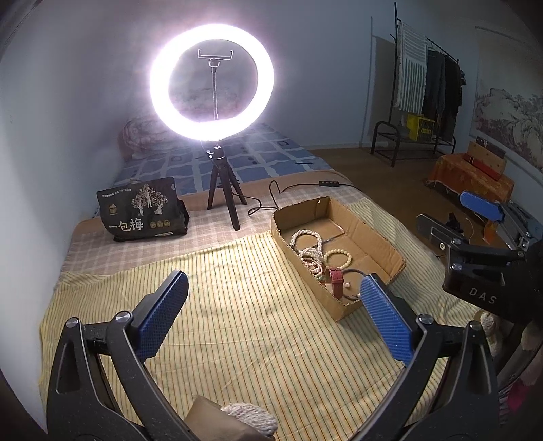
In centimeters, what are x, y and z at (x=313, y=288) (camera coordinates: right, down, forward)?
(7.3, 13.3, 34.9)

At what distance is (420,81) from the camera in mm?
1381

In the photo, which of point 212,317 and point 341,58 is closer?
point 212,317

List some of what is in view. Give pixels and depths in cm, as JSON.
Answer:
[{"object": "box", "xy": [373, 234], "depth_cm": 40.1}, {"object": "jewelry", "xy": [316, 254], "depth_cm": 41.3}]

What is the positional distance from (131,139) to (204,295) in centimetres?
103.6

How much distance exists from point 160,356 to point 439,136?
3150mm

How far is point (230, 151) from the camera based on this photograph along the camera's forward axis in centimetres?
103.3

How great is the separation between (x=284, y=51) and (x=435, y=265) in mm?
1789

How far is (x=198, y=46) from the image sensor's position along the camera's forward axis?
0.959ft

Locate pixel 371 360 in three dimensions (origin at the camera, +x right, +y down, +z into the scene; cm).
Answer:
(15.5, 23.0, 24.1)

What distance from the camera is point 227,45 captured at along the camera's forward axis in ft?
1.021

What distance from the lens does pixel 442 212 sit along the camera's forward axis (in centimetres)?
113.0

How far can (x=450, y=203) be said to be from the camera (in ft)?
4.003

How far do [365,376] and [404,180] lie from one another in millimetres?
1672

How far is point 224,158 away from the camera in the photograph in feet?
1.548

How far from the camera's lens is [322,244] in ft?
1.489

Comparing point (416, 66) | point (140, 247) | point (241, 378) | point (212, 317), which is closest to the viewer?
point (241, 378)

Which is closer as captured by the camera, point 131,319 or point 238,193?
point 131,319
